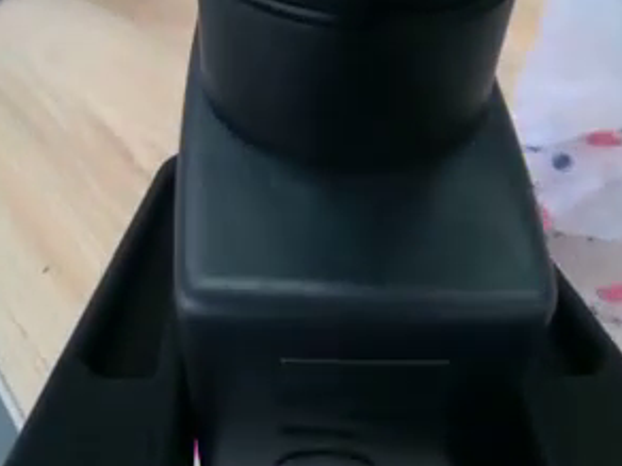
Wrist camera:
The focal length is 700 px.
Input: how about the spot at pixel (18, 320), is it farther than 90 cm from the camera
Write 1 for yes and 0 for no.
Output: 0
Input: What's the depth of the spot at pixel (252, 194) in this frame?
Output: 7.2 cm
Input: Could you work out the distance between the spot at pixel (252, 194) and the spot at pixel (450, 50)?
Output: 2.4 cm
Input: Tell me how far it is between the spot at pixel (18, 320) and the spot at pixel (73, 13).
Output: 34.1 cm
